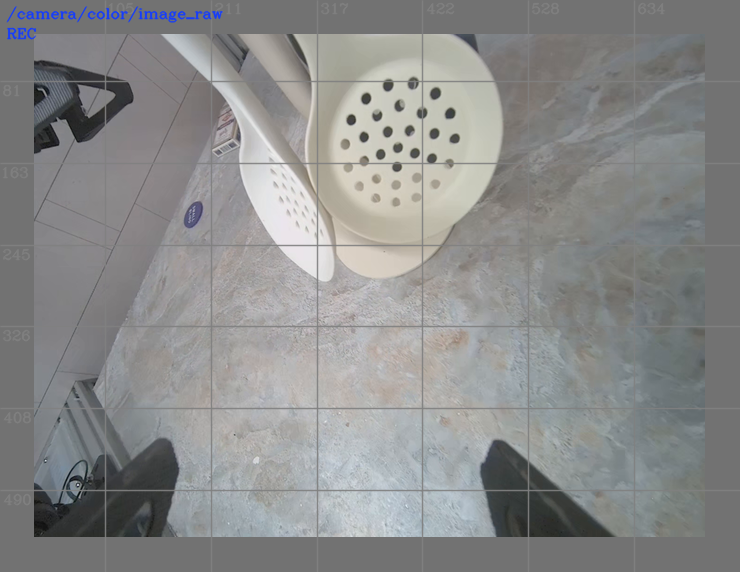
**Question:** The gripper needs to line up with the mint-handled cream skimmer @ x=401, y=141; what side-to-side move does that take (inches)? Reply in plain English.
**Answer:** 1.7 inches right to line up with the mint-handled cream skimmer @ x=401, y=141.

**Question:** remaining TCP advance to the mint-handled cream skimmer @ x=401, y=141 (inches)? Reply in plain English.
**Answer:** Close to 5.3 inches.

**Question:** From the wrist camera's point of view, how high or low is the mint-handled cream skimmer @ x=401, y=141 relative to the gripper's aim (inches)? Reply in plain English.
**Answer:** A correction of 2.8 inches up.

